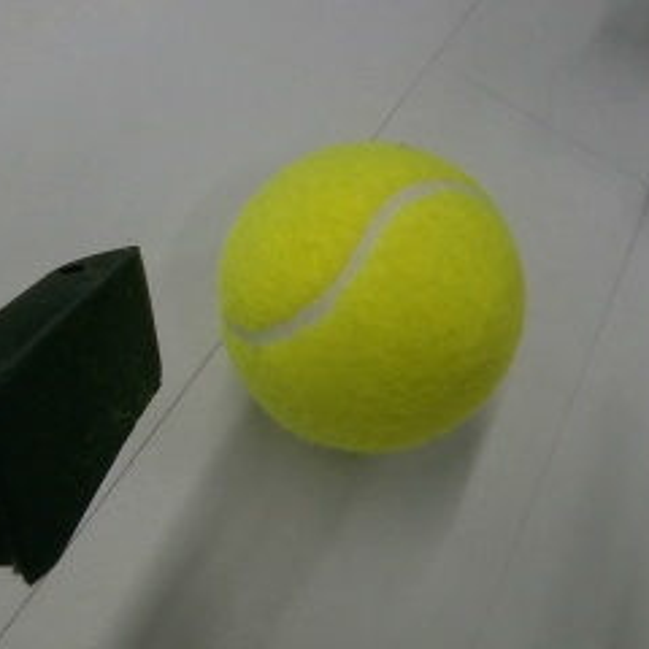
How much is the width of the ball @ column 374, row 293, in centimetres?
6 centimetres
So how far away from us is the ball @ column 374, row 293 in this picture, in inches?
Approximately 4 inches.
